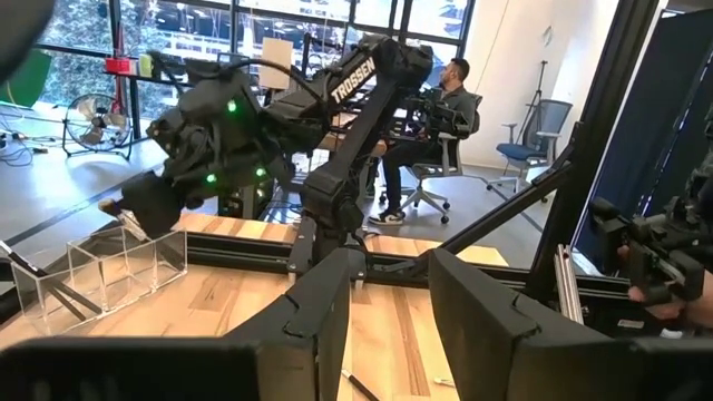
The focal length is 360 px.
I need to know if point <265, 201> is closer than 6 m to the camera. Write 1 for yes and 0 for no.
1
Would you say point <507, 168> sits under 6.1 m away from the camera? Write 1 for yes and 0 for no.
1
Given point <218, 248> and point <685, 123>, return the one closer to the camera.
point <218, 248>
